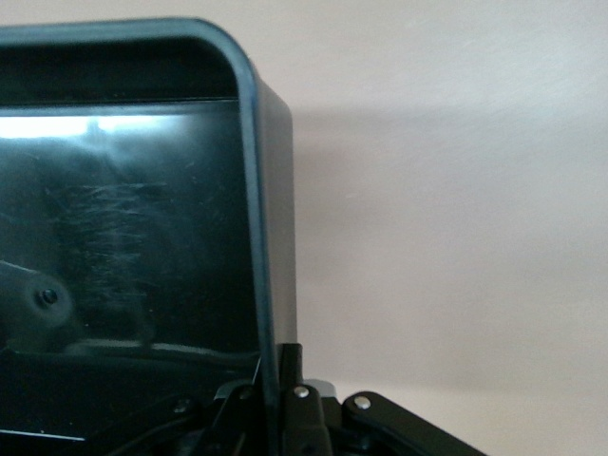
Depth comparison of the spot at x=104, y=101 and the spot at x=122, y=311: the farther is the spot at x=122, y=311.
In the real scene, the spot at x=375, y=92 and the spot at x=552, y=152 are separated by 155 mm, point to point.
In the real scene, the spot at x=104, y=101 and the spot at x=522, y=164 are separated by 311 mm, point to point.
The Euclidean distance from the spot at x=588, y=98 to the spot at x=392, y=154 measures 157 mm.
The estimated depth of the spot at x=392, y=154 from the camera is 321 mm.
